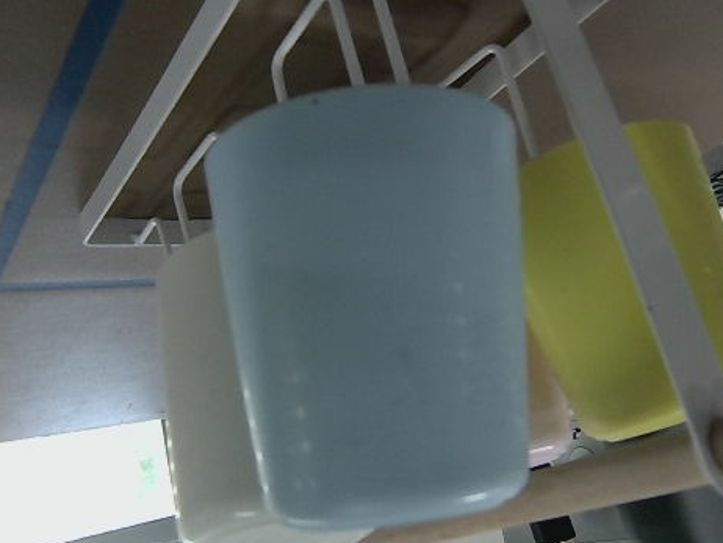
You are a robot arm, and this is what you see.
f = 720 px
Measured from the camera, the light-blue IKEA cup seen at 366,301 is 14.4 centimetres away.
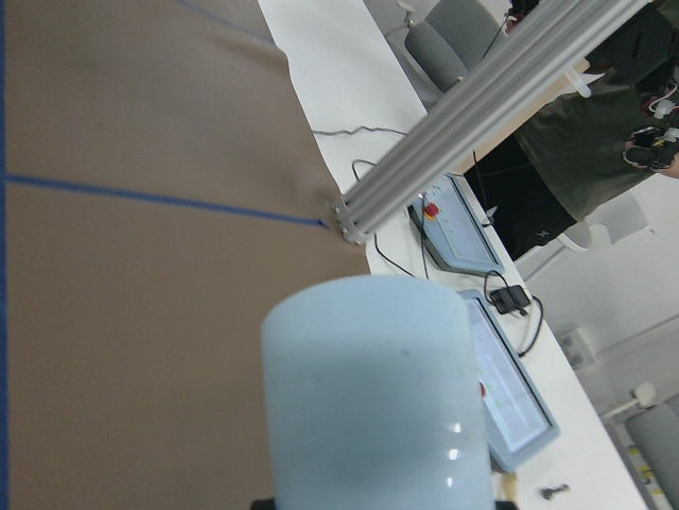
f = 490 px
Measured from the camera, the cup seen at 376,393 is 13.3 centimetres away.
